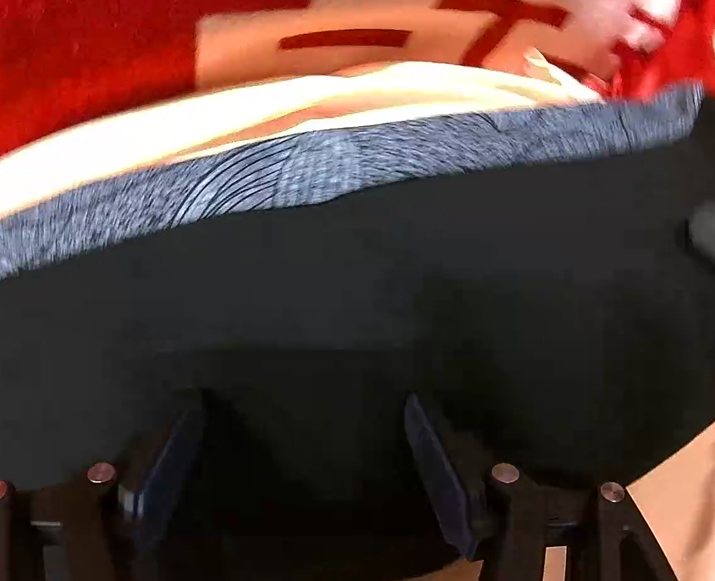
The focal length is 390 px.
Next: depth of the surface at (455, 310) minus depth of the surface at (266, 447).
The gap is 23 mm.
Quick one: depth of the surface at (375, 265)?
The surface at (375, 265) sits about 155 mm away.
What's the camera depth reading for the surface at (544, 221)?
170 mm.
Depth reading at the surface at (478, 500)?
It's roughly 74 mm from the lens.
